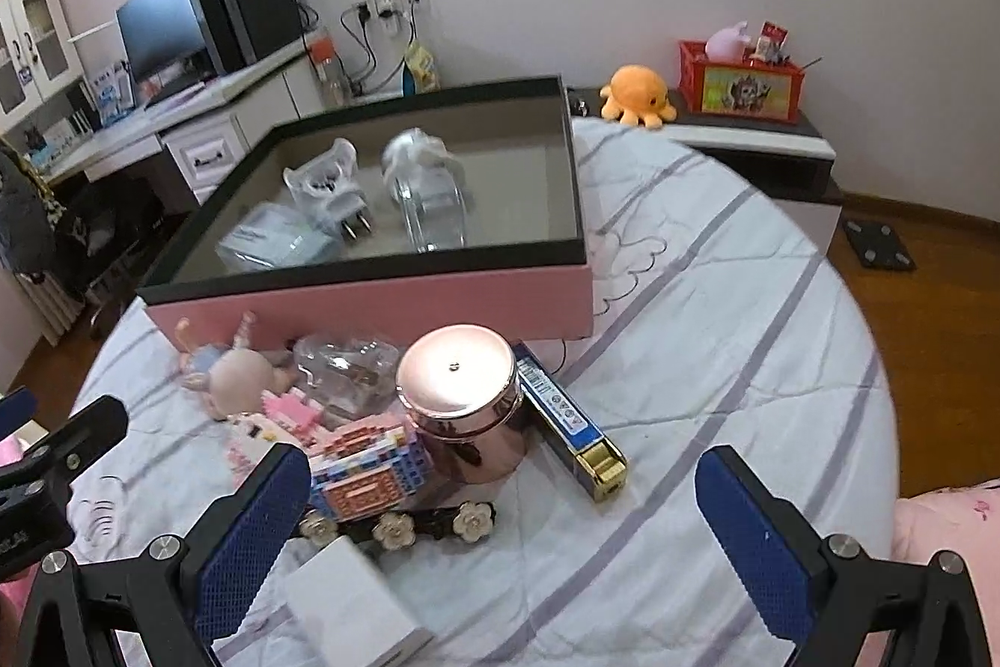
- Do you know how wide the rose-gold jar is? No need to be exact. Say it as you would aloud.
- four centimetres
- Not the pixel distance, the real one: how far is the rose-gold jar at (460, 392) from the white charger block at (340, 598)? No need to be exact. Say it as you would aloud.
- nine centimetres
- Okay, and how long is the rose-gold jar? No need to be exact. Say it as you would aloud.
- six centimetres
